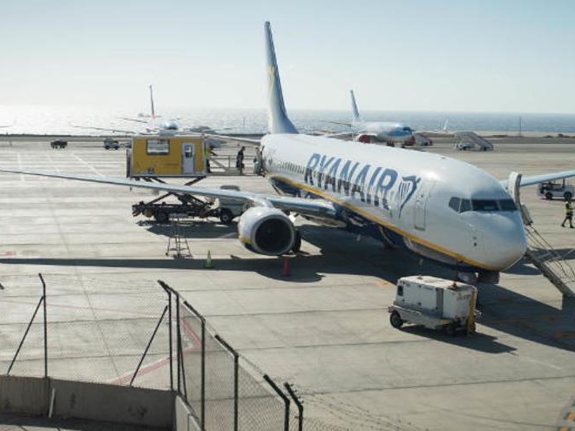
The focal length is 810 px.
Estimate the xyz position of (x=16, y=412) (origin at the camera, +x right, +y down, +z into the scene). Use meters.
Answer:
(-5.89, 4.29, 17.42)

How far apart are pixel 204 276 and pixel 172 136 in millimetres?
19804

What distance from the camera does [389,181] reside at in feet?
97.2

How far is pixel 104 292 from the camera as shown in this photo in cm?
2771

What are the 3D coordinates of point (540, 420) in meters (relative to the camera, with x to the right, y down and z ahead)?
(5.41, 4.38, 17.44)

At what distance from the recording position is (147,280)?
29.8m

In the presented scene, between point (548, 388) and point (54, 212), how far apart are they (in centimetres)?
3504

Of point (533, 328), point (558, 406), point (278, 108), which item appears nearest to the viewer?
point (558, 406)

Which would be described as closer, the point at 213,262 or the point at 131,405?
the point at 131,405

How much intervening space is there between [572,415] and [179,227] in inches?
1123

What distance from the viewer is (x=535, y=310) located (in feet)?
88.1

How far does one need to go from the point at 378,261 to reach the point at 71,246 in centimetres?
1388

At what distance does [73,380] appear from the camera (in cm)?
1724

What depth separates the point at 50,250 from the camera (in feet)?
116

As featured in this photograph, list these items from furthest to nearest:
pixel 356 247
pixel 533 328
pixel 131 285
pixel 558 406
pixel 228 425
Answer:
pixel 356 247 → pixel 131 285 → pixel 533 328 → pixel 558 406 → pixel 228 425

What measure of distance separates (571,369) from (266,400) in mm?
8481

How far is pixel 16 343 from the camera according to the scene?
21.6m

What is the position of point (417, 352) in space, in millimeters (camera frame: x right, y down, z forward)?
(3513, 3692, 21918)

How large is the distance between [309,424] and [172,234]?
81.8ft

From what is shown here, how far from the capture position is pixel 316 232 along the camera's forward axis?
4172cm

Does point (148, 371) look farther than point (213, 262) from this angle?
No

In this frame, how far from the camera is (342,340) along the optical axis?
74.8ft
